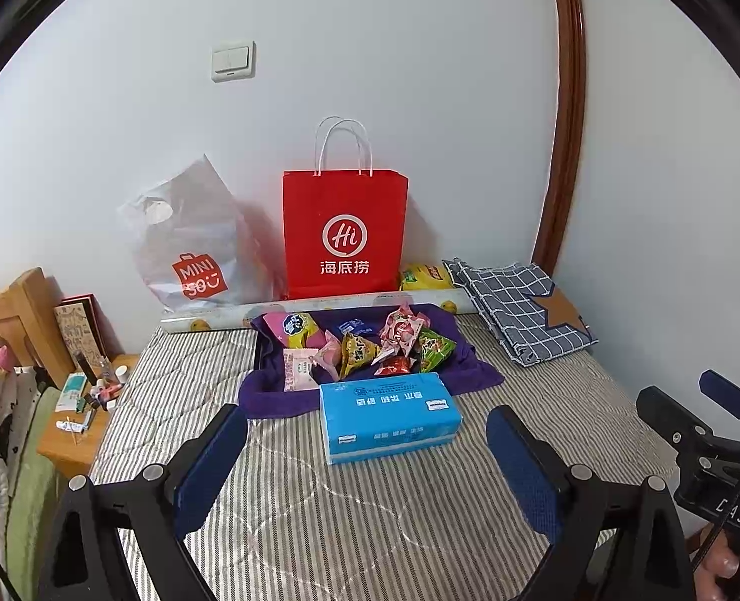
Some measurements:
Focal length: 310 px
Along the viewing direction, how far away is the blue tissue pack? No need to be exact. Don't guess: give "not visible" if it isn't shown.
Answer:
32 cm
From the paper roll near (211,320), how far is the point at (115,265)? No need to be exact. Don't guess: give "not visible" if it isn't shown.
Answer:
37 cm
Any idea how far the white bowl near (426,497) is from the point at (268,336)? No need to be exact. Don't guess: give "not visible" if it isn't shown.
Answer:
not visible
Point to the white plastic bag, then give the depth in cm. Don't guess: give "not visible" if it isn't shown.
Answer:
(191,245), 46 cm
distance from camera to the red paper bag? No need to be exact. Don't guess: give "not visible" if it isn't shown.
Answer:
57 cm
